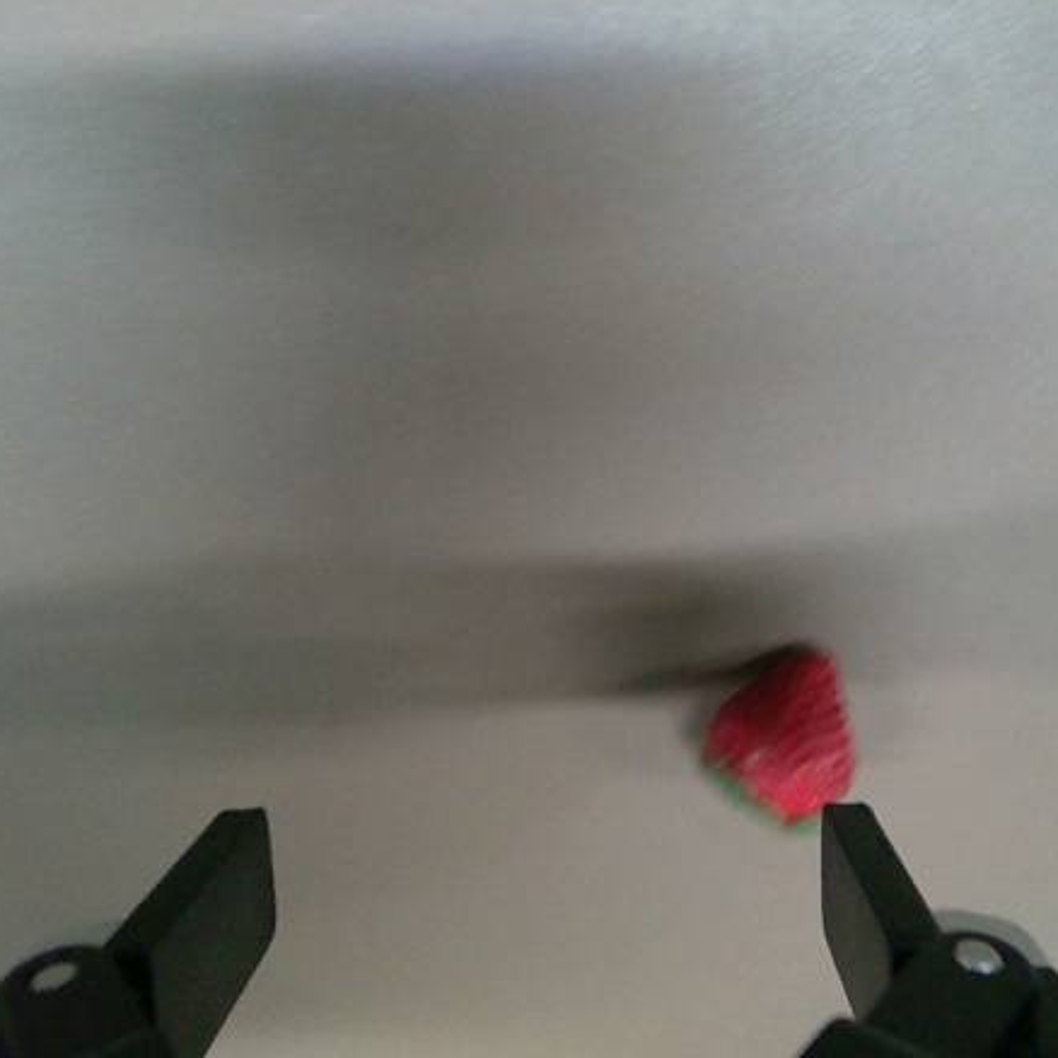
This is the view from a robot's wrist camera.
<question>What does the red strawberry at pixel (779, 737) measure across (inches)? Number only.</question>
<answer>1.1</answer>
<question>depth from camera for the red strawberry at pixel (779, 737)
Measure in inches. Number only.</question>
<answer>7.6</answer>
